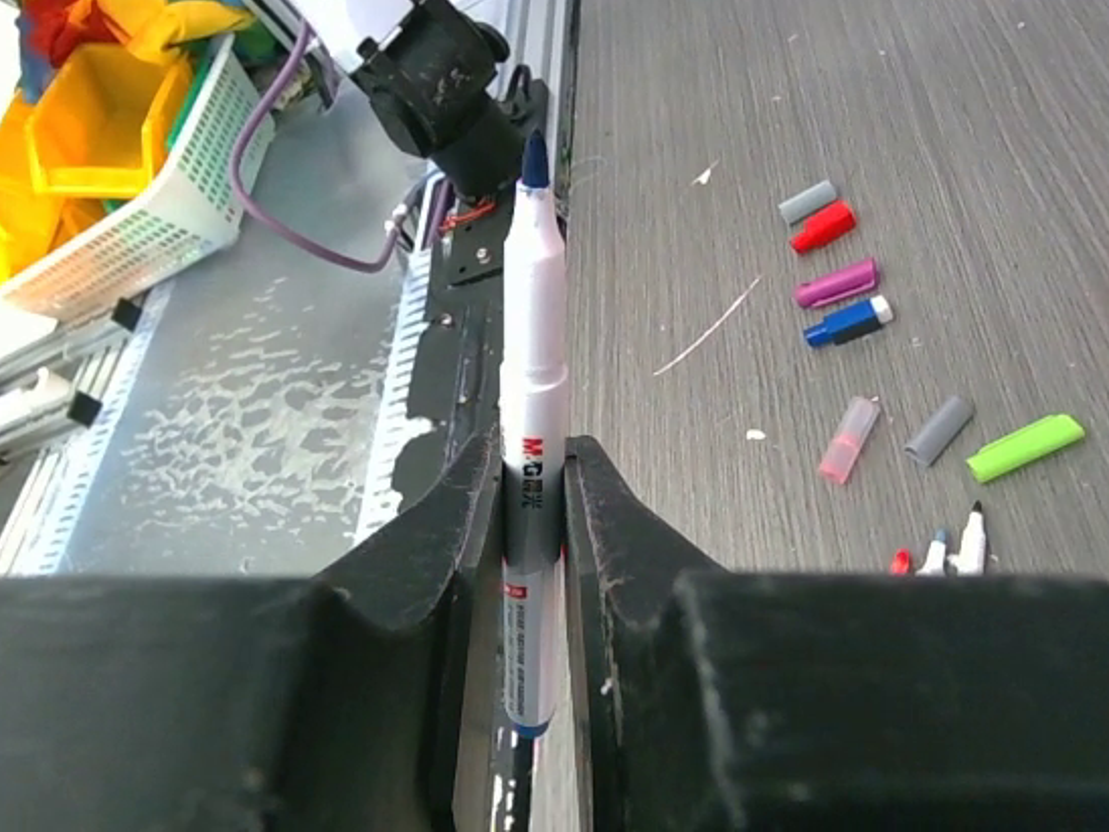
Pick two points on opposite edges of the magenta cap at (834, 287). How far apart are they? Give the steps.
Physical size ≈ 4.0 cm
Endpoints: (799, 302), (878, 270)
Size in pixels = √((878 − 799)² + (302 − 270)²) = 85 px
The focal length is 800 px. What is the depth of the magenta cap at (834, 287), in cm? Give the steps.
Depth = focal length × physical size / size in pixels = 800 × 4.0 / 85 = 37.6 cm
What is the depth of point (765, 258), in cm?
44.0
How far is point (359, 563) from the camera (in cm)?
8.5
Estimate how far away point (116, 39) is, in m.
0.815
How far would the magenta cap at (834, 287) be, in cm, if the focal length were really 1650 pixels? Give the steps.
Depth = focal length × physical size / size in pixels = 1650 × 4.0 / 85 = 77.6 cm
